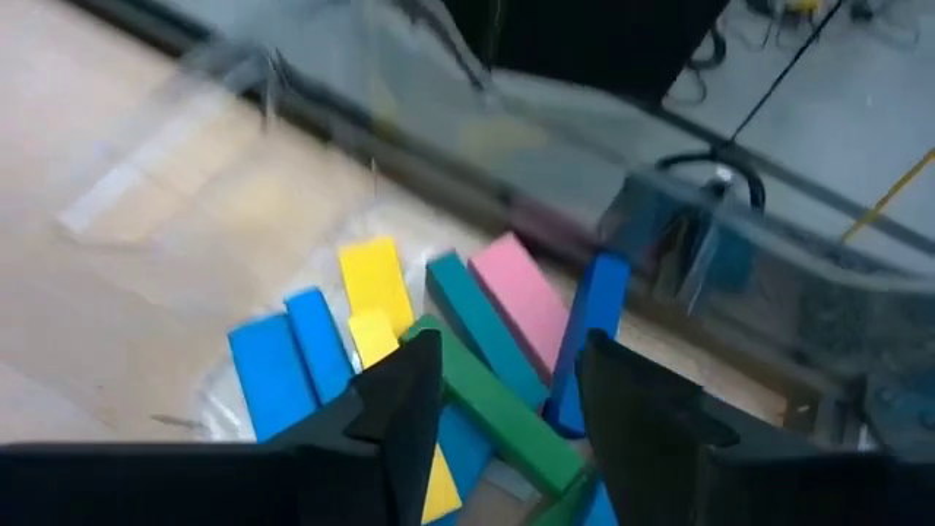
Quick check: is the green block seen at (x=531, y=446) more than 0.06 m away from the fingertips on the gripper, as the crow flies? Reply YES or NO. YES
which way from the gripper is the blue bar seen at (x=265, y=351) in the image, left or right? left
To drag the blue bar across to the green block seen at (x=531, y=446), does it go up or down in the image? down
